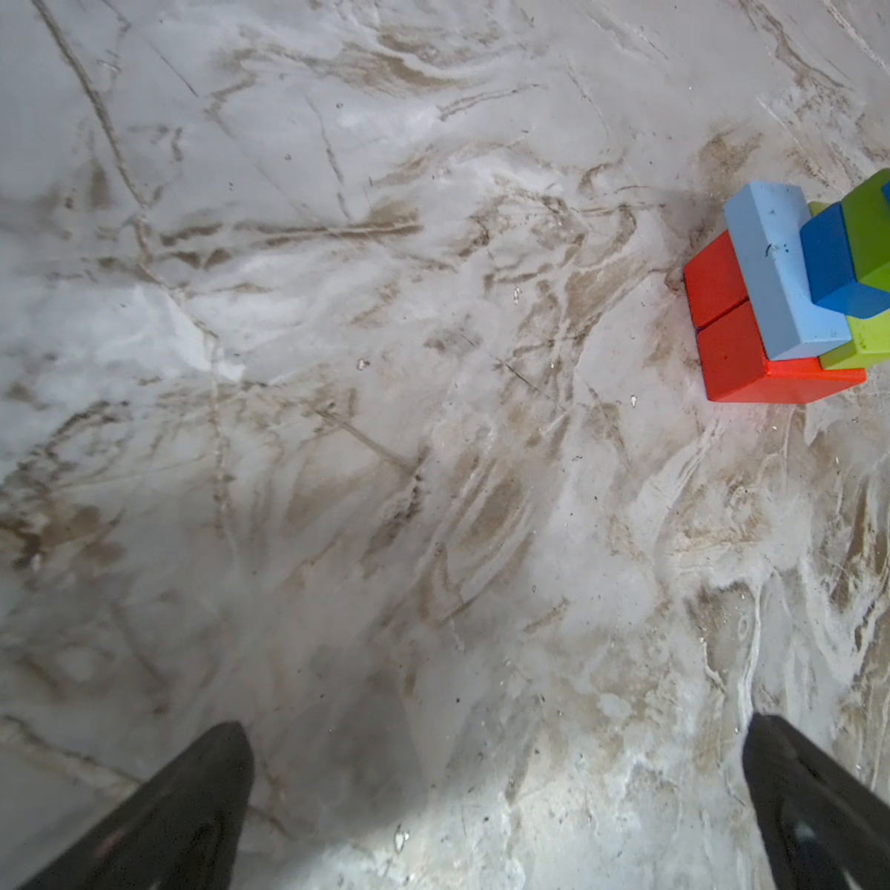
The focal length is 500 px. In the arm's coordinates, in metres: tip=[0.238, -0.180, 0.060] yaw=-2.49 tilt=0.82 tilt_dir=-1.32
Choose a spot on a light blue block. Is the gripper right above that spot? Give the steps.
Light blue block: at (765, 211)
Where the gripper would land: (421, 710)
Gap right in the image ≈ 0.109 m
Gap up in the image ≈ 0.157 m
Image right, in the arm's axes = (cos(yaw), sin(yaw)) = (cos(-2.49), sin(-2.49)) = (-0.795, -0.606)
Image up, in the arm's axes = (-sin(yaw), cos(yaw)) = (0.606, -0.795)
Move = gap right · image right + gap up · image up = 0.109 · (-0.795, -0.606) + 0.157 · (0.606, -0.795) = (0.008, -0.191) m
Goal = tip + move = (0.238, -0.180) + (0.008, -0.191) = (0.246, -0.371) m
Distance to move = √(0.008² + (-0.191)²) = 0.191 m
Lined up (within 0.02 m)? 0.191 ≥ 0.02, so no
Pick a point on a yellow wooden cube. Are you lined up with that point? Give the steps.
Yellow wooden cube: at (878, 344)
Where the gripper would land: (421, 710)
Gap right in the image ≈ 0.161 m
Gap up in the image ≈ 0.117 m
Image right, in the arm's axes = (cos(yaw), sin(yaw)) = (cos(-2.49), sin(-2.49)) = (-0.795, -0.606)
Image up, in the arm's axes = (-sin(yaw), cos(yaw)) = (0.606, -0.795)
Move = gap right · image right + gap up · image up = 0.161 · (-0.795, -0.606) + 0.117 · (0.606, -0.795) = (-0.057, -0.191) m
Goal = tip + move = (0.238, -0.180) + (-0.057, -0.191) = (0.181, -0.371) m
Distance to move = √((-0.057)² + (-0.191)²) = 0.199 m
Lined up (within 0.02 m)? 0.199 ≥ 0.02, so no
